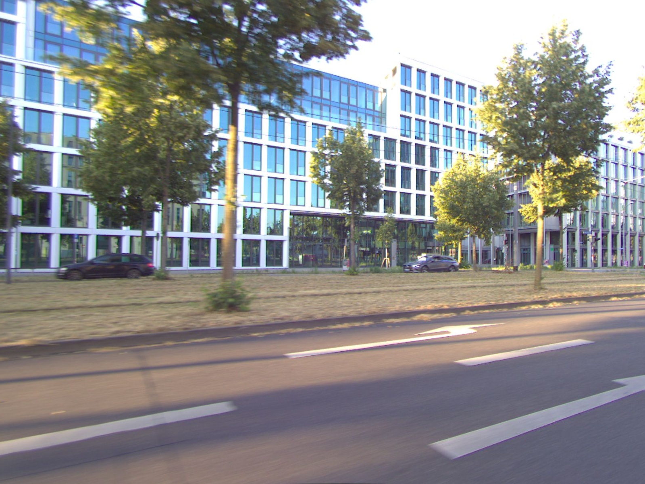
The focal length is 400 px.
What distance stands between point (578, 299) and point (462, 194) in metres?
16.1

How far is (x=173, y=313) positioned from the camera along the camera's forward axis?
7344mm

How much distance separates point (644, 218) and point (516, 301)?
3260 inches

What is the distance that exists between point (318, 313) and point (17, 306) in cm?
712

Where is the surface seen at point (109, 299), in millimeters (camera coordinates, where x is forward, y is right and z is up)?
(10405, -5407, -1413)

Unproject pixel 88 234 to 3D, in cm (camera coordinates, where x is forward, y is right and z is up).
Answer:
(3699, -2114, 61)

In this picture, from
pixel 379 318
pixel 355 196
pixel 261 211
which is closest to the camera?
pixel 379 318

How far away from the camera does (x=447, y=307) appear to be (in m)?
9.04

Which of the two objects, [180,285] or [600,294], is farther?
[180,285]

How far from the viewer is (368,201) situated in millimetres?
23379

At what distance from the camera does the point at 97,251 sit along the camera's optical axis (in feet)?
123

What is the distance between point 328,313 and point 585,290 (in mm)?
9399

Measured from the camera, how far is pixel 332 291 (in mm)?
12699

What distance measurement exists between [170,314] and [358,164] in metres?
15.8

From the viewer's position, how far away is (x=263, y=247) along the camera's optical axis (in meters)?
44.5

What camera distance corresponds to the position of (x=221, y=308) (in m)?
7.79

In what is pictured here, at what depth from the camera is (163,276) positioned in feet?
58.2

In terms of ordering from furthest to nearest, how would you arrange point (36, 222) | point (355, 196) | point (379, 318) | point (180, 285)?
point (36, 222) > point (355, 196) > point (180, 285) > point (379, 318)

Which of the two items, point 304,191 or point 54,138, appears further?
point 304,191

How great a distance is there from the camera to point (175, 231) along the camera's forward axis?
40324 mm

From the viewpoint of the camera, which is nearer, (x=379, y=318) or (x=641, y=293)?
(x=379, y=318)

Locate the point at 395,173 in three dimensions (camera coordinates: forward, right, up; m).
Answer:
(53.48, 9.90, 8.95)

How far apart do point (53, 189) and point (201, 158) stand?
2487 cm
